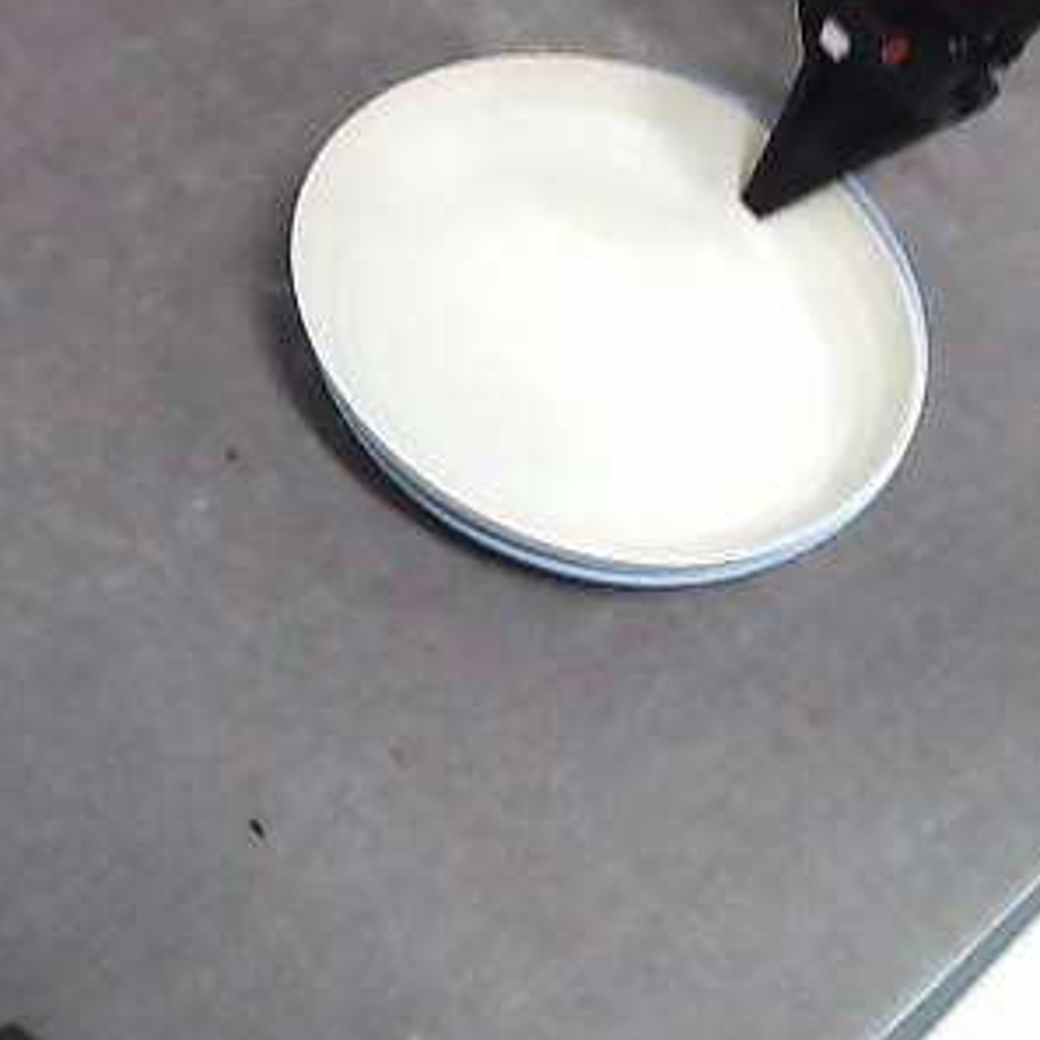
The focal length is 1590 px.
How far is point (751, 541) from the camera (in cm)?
49.0
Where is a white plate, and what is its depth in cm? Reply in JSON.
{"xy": [649, 383], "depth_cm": 52.1}
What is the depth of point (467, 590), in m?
0.474
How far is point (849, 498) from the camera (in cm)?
49.7
